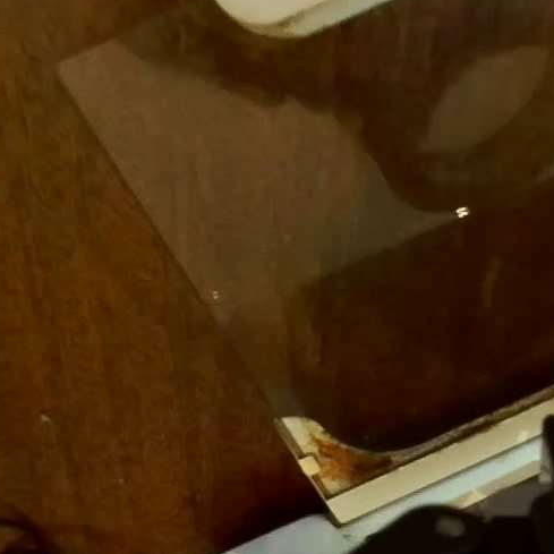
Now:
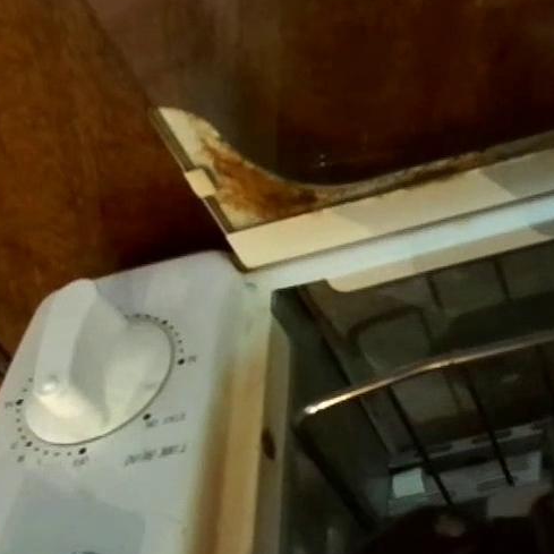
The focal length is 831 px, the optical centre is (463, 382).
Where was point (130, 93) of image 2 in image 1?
[243, 409]
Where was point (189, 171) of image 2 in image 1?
[301, 458]
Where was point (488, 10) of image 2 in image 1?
[496, 311]
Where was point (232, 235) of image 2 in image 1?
[330, 500]
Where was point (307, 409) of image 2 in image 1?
out of view
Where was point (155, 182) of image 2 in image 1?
[257, 472]
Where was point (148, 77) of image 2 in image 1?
[257, 396]
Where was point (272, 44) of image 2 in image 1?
[346, 359]
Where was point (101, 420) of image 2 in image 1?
out of view
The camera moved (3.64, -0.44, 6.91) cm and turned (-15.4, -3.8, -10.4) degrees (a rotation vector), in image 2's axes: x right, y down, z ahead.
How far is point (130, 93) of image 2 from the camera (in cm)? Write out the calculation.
Same point in image 1: (243, 409)
Lens distortion: small
With the camera's turn undone = (243, 409) rotated by (15.4, 3.8, 10.4) degrees = (314, 148)
Shift in x = 314 - 130 = 184 px
Pixels from centre = 314 - 463 = -149 px
Depth = (focal length * move right - pixels from centre * move ahead) / shift = (831 * 3.64 - (-149) * 6.91) / 184 = (3024.84 - (-1029.59)) / 184 = 4054.43 / 184 = 22.0 cm
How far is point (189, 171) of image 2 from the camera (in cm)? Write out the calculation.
Same point in image 1: (301, 458)
Lens distortion: small
With the camera's turn undone = (301, 458) rotated by (15.4, 3.8, 10.4) degrees = (365, 208)
Shift in x = 365 - 189 = 176 px
Pixels from centre = 365 - 463 = -98 px
Depth = (focal length * move right - pixels from centre * move ahead) / shift = (831 * 3.64 - (-98) * 6.91) / 176 = (3024.84 - (-677.18)) / 176 = 3702.02 / 176 = 21.0 cm
